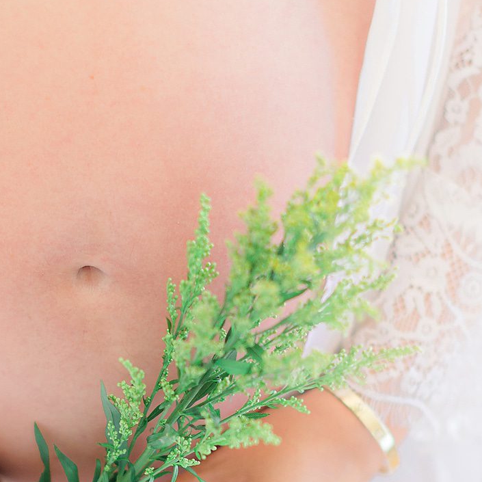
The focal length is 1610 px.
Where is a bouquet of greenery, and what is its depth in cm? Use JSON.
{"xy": [212, 374], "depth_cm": 67.9}
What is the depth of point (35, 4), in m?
0.772
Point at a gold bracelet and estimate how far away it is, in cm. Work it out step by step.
Location: (369, 423)
Edge pixels: (340, 385), (396, 464)
Span in the image = sqrt((396 - 340)^2 + (464 - 385)^2) = 97 px
True span ≈ 5.1 cm
Distance from the camera = focal length * true span / span in the image = 1610 * 5.1 / 97 = 84.6 cm
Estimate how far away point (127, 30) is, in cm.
76.9
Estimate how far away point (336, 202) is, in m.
0.615
